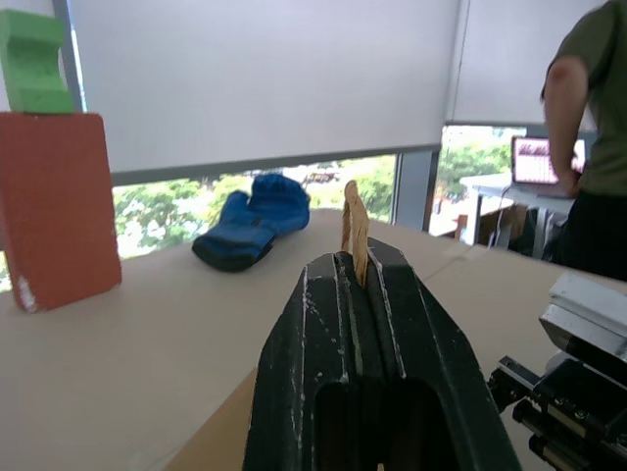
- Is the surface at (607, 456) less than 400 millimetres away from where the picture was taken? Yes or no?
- yes
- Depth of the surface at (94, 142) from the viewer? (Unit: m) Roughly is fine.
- approx. 0.47 metres
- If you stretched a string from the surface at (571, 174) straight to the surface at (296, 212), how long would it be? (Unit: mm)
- approx. 772 millimetres
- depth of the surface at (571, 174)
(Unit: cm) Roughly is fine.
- approx. 101 centimetres
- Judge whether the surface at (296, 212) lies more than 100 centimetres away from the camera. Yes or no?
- no
